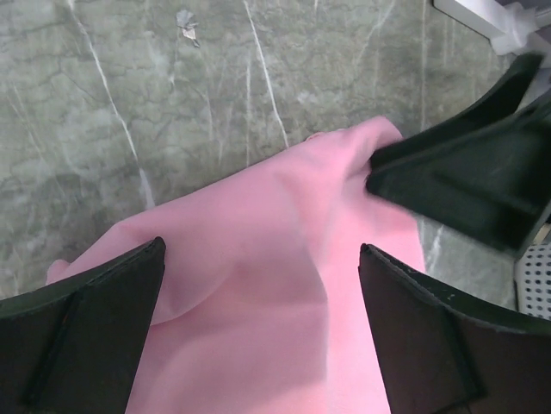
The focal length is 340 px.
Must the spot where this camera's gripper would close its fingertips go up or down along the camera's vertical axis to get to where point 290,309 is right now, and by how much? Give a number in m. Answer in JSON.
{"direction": "down", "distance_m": 0.041}

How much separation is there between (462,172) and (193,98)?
147 mm

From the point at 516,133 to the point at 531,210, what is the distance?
0.121ft

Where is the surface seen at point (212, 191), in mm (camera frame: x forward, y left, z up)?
(174, 32, 9)

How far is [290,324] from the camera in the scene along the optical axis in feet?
0.65

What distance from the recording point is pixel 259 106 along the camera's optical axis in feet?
0.70

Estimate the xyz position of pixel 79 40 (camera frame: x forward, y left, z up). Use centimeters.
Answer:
(15.5, 9.1, 7.9)

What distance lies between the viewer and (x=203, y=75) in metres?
0.19

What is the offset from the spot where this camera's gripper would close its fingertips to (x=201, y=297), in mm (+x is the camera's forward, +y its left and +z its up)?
(14, 30, -25)

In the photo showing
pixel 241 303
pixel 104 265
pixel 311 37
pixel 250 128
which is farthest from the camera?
pixel 311 37

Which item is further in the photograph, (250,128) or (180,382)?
(250,128)

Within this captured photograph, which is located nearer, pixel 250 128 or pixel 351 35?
pixel 250 128

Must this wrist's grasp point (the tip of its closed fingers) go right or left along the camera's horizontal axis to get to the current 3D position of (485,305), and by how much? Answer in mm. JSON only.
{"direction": "right", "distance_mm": 58}

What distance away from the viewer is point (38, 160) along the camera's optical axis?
0.475ft

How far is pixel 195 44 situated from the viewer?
0.19 m

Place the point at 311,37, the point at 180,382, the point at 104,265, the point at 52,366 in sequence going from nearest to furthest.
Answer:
the point at 52,366 < the point at 104,265 < the point at 180,382 < the point at 311,37

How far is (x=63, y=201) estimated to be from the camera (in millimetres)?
150

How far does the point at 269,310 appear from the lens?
19.1 centimetres

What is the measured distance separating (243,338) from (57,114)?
142mm

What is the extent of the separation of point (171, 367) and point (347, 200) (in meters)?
0.15

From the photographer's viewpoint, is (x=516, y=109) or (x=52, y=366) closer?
(x=52, y=366)

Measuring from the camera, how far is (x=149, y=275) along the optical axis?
0.431 feet

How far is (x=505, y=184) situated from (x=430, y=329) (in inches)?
4.54

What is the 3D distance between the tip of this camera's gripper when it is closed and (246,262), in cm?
3.3

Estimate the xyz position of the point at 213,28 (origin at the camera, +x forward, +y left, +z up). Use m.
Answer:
(0.197, 0.036, 0.106)

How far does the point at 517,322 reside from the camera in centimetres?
6.5

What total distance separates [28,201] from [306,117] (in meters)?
0.17
